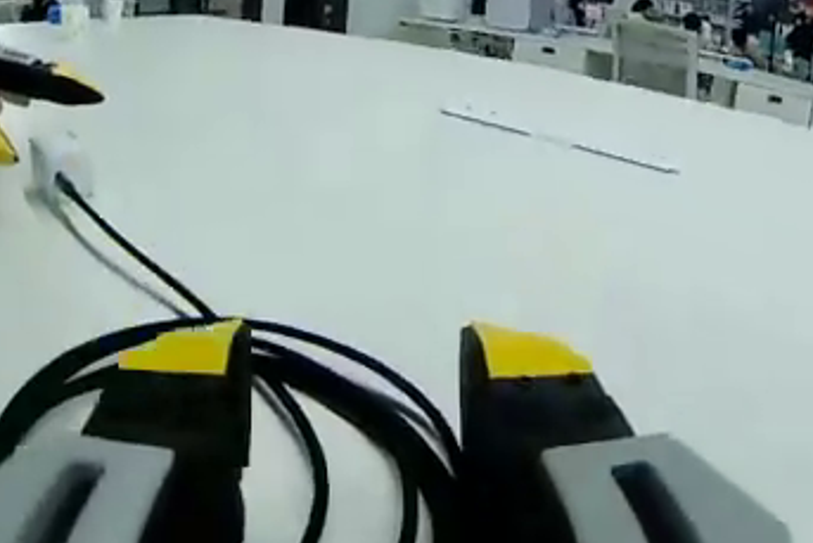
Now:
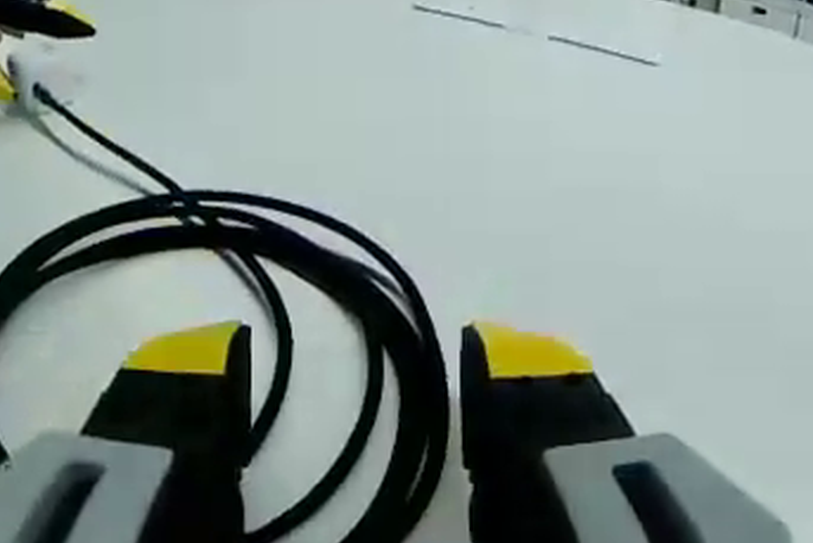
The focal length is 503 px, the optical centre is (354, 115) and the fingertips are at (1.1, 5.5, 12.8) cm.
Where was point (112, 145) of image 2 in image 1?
[135, 251]
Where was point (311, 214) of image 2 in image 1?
[340, 348]
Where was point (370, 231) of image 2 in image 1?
[399, 363]
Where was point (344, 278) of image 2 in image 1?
[374, 413]
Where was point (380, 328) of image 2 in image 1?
[413, 466]
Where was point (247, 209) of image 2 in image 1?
[273, 333]
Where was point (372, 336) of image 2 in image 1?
[406, 475]
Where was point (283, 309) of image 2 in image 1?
[316, 442]
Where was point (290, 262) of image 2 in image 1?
[321, 394]
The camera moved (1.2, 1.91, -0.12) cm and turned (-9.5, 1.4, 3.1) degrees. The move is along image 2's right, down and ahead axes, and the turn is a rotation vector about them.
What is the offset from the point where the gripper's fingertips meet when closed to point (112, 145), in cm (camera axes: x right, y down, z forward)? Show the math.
Same point in image 1: (135, 251)
Lens distortion: too large to triangulate
Depth by eye ≈ 22.8 cm
Right of the camera ≈ -12.0 cm
Down from the camera ≈ 1.5 cm
Offset = (right, down, depth) - fingertips = (-12.0, 1.5, 22.8) - (1.1, 5.5, 12.8) = (-13.1, -4.0, 10.0) cm
If I closed now, would that point be between the fingertips? no
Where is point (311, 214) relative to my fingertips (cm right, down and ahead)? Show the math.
Same point in image 1: (340, 348)
Lens distortion: too large to triangulate
Depth by eye ≈ 18.6 cm
Right of the camera = (x - centre x) × depth / focal length = (311 - 354) × 18.6 / 503 = -1.6 cm
Down from the camera = (y - centre y) × depth / focal length = (214 - 115) × 18.6 / 503 = 3.7 cm
Offset = (right, down, depth) - fingertips = (-1.6, 3.7, 18.6) - (1.1, 5.5, 12.8) = (-2.7, -1.8, 5.8) cm
If I closed now, would that point be between the fingertips? no
